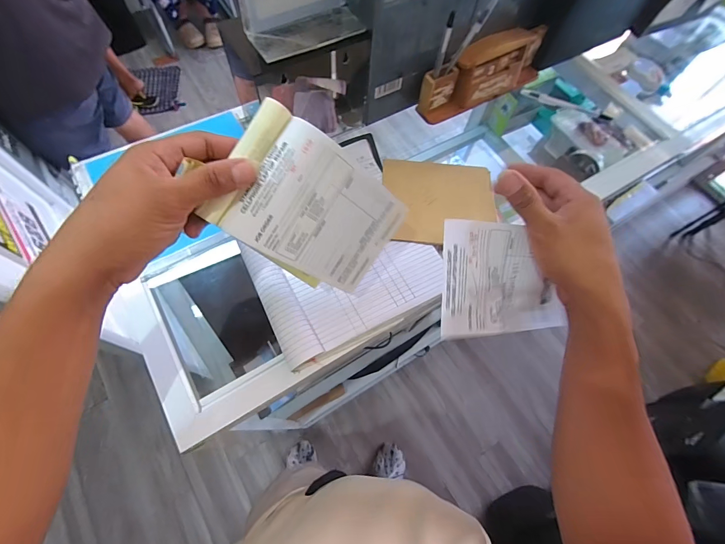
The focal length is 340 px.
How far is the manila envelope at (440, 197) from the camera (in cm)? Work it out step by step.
Edges: (383, 183), (491, 183)
True span ≈ 15.0 cm
Span in the image = 491 - 383 = 108 px
Distance = focal length · true span / span in the image = 340 · 15.0 / 108 = 47.2 cm
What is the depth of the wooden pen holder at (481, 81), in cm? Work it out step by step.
Edges: (419, 98), (541, 44)
True span ≈ 20.3 cm
Span in the image = √((541 - 419)² + (98 - 44)²) = 133 px
Distance = focal length · true span / span in the image = 340 · 20.3 / 133 = 51.9 cm
